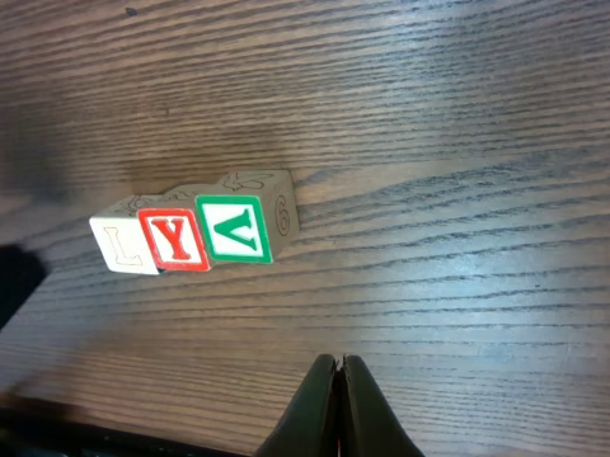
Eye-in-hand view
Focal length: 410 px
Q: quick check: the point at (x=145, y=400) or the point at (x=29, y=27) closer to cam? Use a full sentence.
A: Measured from the camera, the closer of the point at (x=145, y=400) and the point at (x=29, y=27) is the point at (x=29, y=27).
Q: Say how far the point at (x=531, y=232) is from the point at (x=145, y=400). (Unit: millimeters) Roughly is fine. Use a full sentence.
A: The Euclidean distance from the point at (x=531, y=232) to the point at (x=145, y=400) measures 286 mm.
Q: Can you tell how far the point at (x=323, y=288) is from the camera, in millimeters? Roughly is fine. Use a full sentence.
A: In camera coordinates, the point at (x=323, y=288) has a depth of 203 mm.
